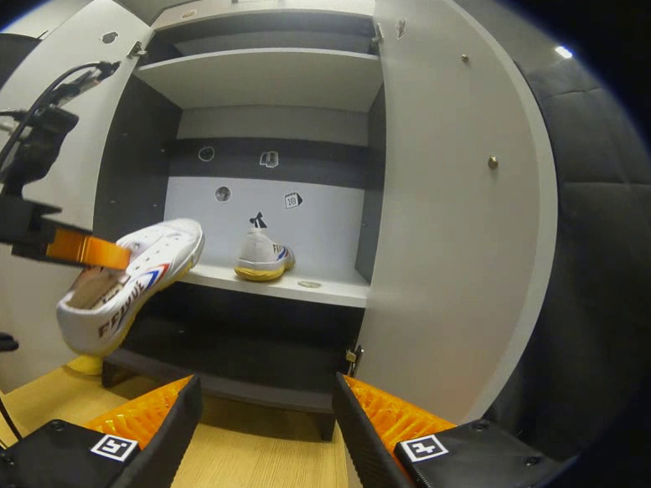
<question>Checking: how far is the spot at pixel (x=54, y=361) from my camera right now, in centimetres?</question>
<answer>Roughly 20.4 cm from the viewpoint.</answer>
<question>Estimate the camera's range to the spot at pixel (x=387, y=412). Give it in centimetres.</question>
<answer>About 9.4 cm.</answer>
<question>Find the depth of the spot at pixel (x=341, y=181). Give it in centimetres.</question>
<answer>The spot at pixel (x=341, y=181) sits about 59.6 cm away.</answer>
